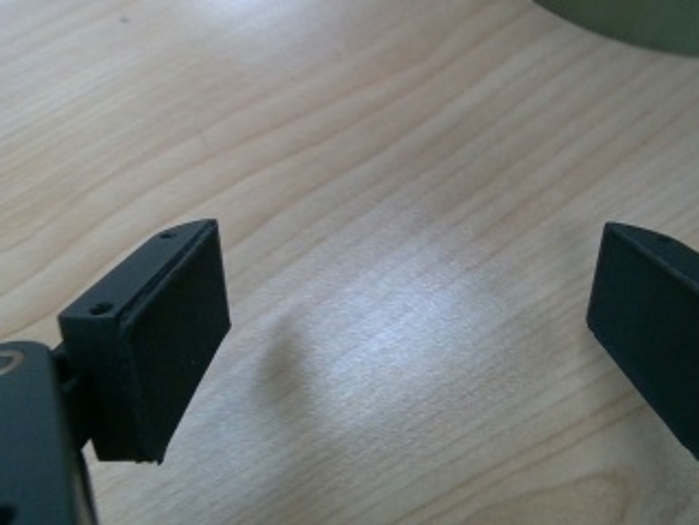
Between pixel (132,410) and pixel (529,436), the more distant from the lens is pixel (529,436).
The segment joining pixel (536,292) and pixel (645,451) has a length of 1.6 inches.
Of pixel (217,171) and pixel (645,451), the camera is farther from pixel (217,171).
Pixel (671,497) and pixel (38,79) differ in depth, and the closer of them is pixel (671,497).
Pixel (536,292) appears at a camera distance of 4.4 inches.
The segment joining pixel (132,410) and pixel (217,171) has a length of 3.5 inches.
